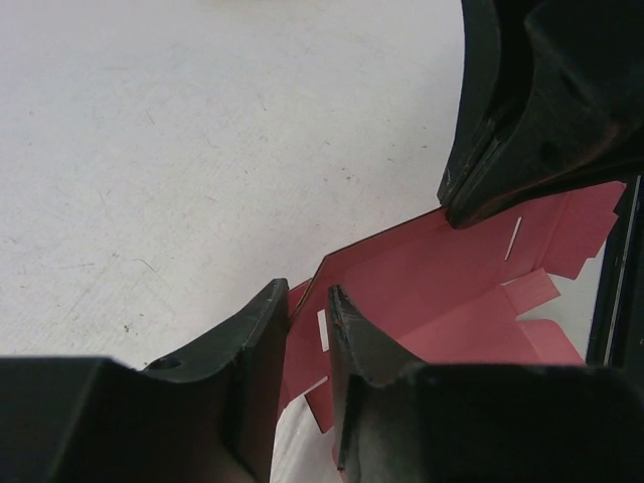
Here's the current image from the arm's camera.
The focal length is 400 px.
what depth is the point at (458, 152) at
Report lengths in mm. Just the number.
136
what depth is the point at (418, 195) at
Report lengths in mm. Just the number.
303
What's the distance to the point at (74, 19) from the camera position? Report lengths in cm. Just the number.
42.2
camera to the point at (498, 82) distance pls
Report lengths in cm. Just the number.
9.7
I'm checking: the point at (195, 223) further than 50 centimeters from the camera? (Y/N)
N.
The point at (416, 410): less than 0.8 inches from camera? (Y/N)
N.
